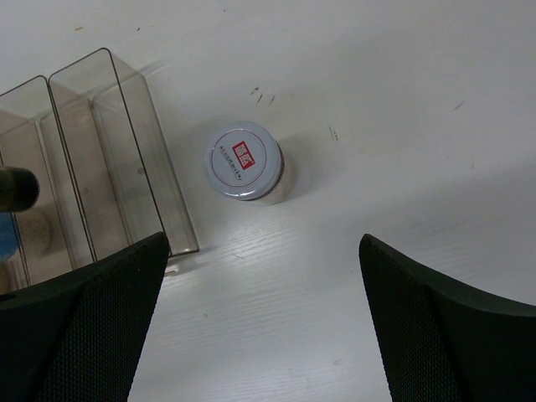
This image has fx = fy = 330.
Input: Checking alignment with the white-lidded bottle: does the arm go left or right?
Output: Left
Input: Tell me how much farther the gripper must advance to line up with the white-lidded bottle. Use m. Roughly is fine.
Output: 0.10m
